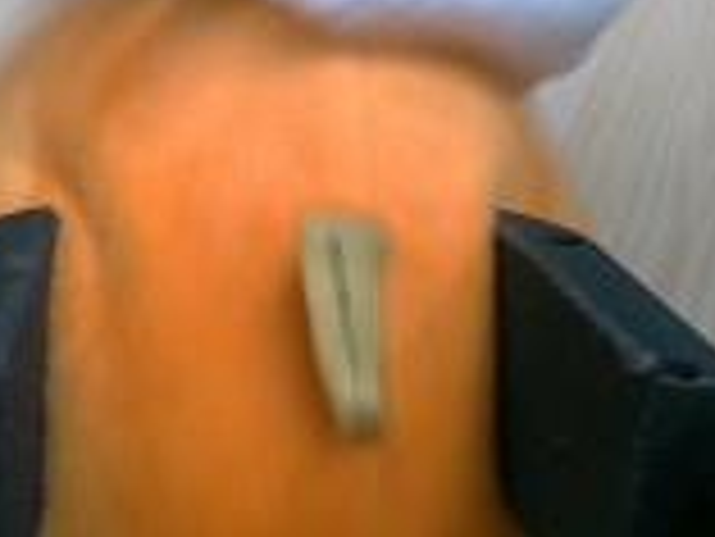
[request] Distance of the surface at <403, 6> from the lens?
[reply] Depth: 11.2 cm.
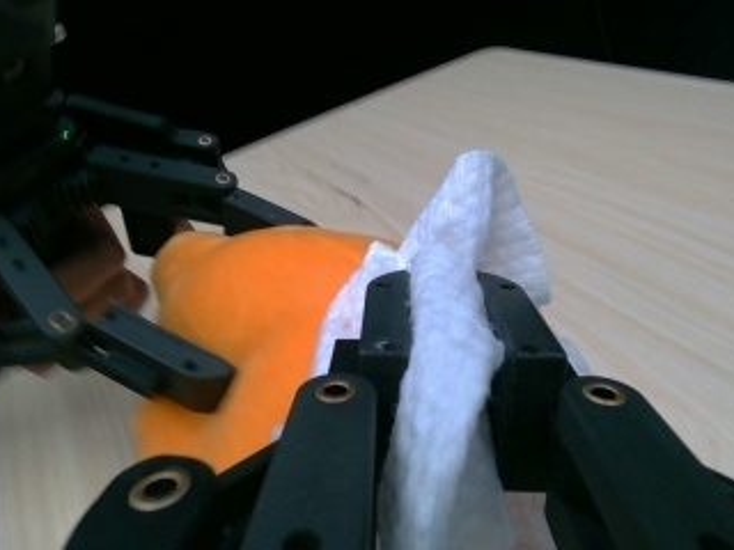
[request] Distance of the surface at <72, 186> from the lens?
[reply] Depth: 17.5 cm.
